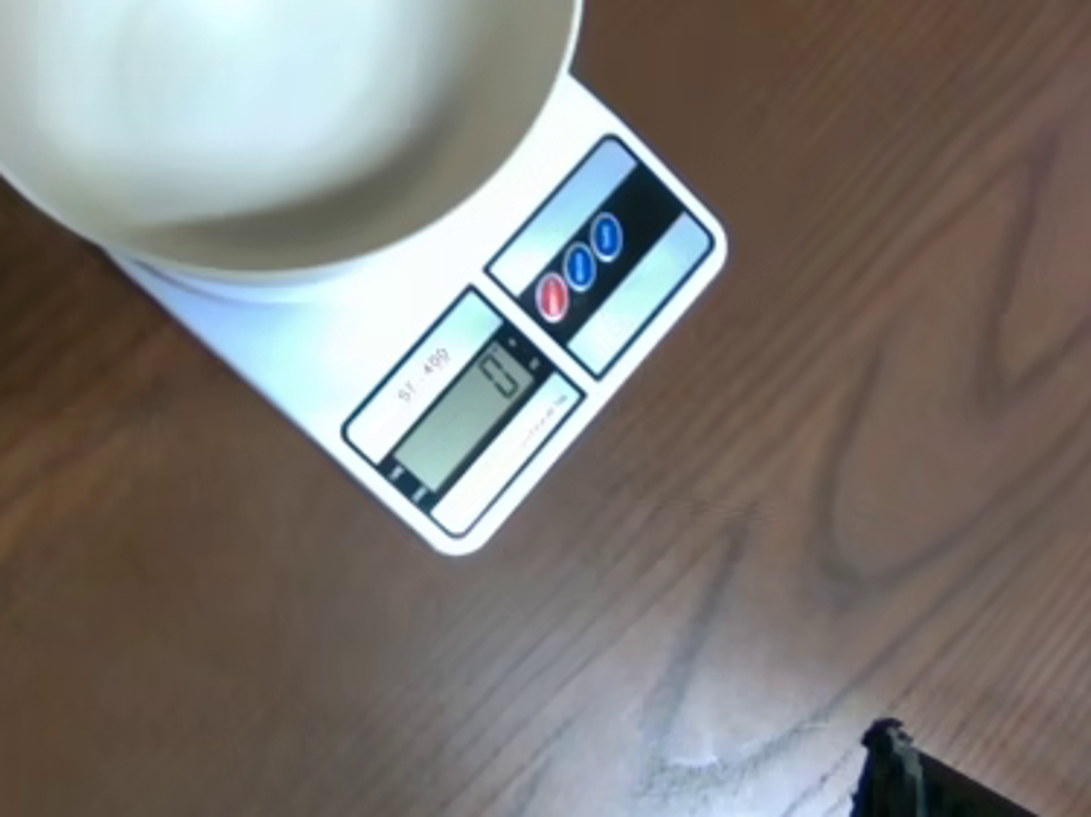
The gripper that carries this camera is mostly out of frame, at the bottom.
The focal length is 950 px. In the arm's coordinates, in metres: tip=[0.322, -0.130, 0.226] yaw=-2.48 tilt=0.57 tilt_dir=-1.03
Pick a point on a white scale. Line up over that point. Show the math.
White scale: at (446, 359)
Where the gripper would land: (359, 635)
Gap right in the image ~ 0.027 m
Gap up in the image ~ 0.092 m
Image right, in the arm's axes = (cos(yaw), sin(yaw)) = (cos(-2.48), sin(-2.48)) = (-0.789, -0.614)
Image up, in the arm's axes = (-sin(yaw), cos(yaw)) = (0.614, -0.789)
Move = gap right * image right + gap up * image up = 0.027 * (-0.789, -0.614) + 0.092 * (0.614, -0.789) = (0.035, -0.089) m
Target = tip + move = (0.322, -0.130) + (0.035, -0.089) = (0.357, -0.219) m
Length of the move = sqrt(0.035**2 + (-0.089)**2) = 0.096 m
Lined up before the move (within 0.02 m)? 0.096 >= 0.02, so no
